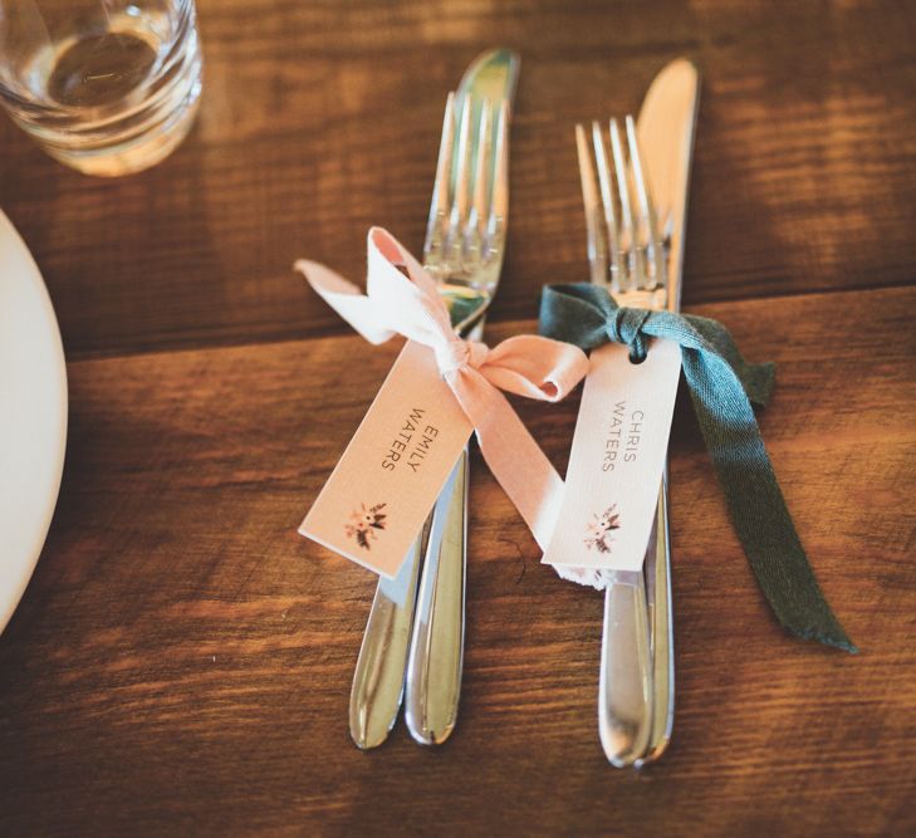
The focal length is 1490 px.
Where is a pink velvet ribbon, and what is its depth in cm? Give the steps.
Position in the image: (464, 368)
Opposite edges: (305, 260), (562, 494)
Span in pixels = √((562 - 305)² + (494 - 260)²) = 348 px
Physical span ≈ 10.8 cm
Distance from the camera = focal length · physical span / span in pixels = 1490 · 10.8 / 348 = 46.2 cm
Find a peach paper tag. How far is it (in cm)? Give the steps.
Position in the image: (392, 466)
Opposite edges: (349, 557), (435, 358)
Span in pixels = √((435 - 349)² + (557 - 358)²) = 217 px
Physical span ≈ 6.6 cm
Distance from the camera = focal length · physical span / span in pixels = 1490 · 6.6 / 217 = 45.3 cm
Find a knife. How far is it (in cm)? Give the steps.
Position in the image: (670, 205)
Opposite edges: (655, 758), (670, 64)
Span in pixels = √((670 - 655)² + (758 - 64)²) = 694 px
Physical span ≈ 24.4 cm
Distance from the camera = focal length · physical span / span in pixels = 1490 · 24.4 / 694 = 52.4 cm
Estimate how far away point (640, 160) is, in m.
0.526
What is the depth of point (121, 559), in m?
0.465
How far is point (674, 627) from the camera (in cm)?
43.8
